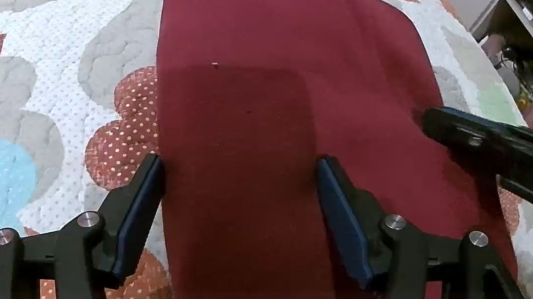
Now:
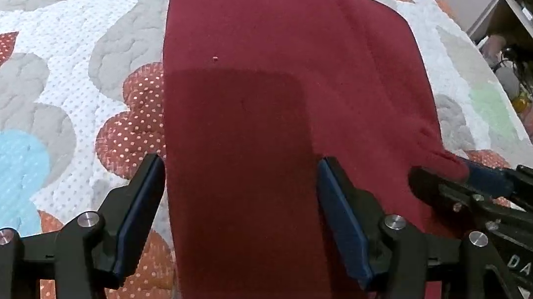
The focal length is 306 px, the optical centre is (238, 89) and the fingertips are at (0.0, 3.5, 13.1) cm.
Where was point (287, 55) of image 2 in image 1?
[287, 58]
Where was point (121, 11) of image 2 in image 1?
[114, 11]
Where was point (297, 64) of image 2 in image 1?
[299, 63]
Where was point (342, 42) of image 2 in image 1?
[347, 44]
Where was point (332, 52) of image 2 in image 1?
[337, 54]
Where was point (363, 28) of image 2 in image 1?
[368, 27]
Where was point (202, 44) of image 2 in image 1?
[200, 43]
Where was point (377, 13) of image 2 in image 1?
[381, 12]
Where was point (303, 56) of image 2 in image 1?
[305, 54]
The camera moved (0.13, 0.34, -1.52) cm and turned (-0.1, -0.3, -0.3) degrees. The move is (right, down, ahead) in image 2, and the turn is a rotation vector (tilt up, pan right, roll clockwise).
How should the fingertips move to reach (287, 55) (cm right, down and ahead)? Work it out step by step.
In image 1: (287, 58)
Lens distortion: small
Without the rotation = (287, 58) rotated by (0.1, 0.3, 0.3) degrees = (289, 58)
Parallax in y = 58 - 55 = 3 px, too small to triangulate
Estimated depth ≈ 15.1 cm
Right of the camera = (x - centre x) · depth / focal length = (287 - 238) · 15.1 / 306 = 2.4 cm
Down from the camera = (y - centre y) · depth / focal length = (55 - 89) · 15.1 / 306 = -1.7 cm
Offset = (right, down, depth) - fingertips = (2.4, -1.7, 15.1) - (0.0, 3.5, 13.1) = (2.4, -5.2, 2.0) cm
Between the fingers? no
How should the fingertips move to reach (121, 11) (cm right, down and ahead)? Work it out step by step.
In image 1: (114, 11)
Lens distortion: too large to triangulate
Estimated depth ≈ 24.4 cm
Right of the camera ≈ -10.1 cm
Down from the camera ≈ -6.8 cm
Offset = (right, down, depth) - fingertips = (-10.1, -6.8, 24.4) - (0.0, 3.5, 13.1) = (-10.1, -10.3, 11.3) cm
Between the fingers? no
